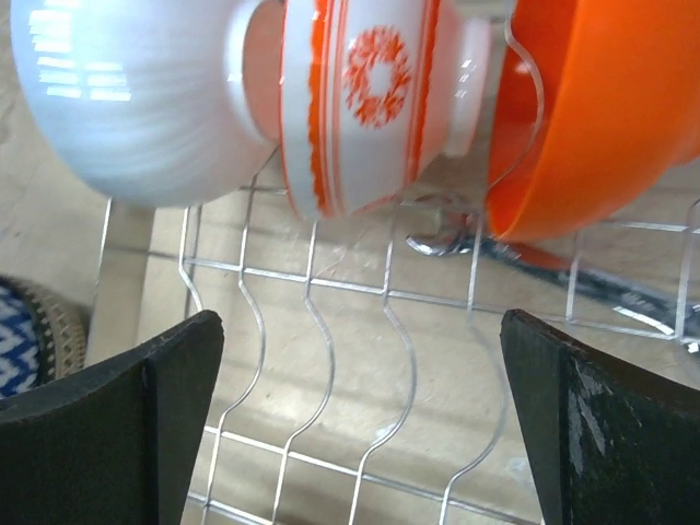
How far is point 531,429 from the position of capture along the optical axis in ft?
0.40

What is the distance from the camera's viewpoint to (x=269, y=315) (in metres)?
0.28

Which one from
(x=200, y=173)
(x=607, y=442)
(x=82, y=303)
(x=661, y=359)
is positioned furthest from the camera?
(x=82, y=303)

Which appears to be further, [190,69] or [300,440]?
[300,440]

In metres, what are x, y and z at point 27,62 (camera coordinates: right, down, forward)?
(-0.108, -0.067, 0.162)

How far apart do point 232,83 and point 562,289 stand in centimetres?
17.3

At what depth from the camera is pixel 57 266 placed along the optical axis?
353 millimetres

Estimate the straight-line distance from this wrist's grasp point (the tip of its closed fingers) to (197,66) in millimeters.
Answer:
103

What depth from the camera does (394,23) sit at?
135mm

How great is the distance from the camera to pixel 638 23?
118 millimetres

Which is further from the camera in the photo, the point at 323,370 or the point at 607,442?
the point at 323,370

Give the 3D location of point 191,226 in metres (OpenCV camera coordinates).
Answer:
(-0.102, -0.023, 0.311)

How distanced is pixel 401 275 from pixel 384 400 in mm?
69

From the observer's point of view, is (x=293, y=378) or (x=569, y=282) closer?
(x=569, y=282)

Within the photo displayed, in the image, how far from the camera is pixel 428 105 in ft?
0.50

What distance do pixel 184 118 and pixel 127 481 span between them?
122 mm

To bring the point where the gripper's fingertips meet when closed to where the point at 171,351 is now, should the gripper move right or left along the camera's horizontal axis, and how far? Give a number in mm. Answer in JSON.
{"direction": "left", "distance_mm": 45}

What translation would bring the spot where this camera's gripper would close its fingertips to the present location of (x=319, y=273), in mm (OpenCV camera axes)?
(-21, -11, 126)

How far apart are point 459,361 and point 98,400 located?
191mm

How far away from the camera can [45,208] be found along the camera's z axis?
36.3 centimetres

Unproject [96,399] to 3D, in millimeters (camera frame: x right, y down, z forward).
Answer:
(-43, 24, 82)

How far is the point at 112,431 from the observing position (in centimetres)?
8.6

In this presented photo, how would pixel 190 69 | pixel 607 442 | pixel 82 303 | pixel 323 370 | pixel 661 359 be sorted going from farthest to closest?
pixel 82 303 > pixel 323 370 > pixel 661 359 > pixel 190 69 > pixel 607 442

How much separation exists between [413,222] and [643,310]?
0.387ft

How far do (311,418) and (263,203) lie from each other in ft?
0.43

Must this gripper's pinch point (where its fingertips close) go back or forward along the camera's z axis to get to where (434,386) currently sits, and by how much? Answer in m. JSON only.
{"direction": "forward", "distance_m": 0.097}

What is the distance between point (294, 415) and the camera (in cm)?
27.5
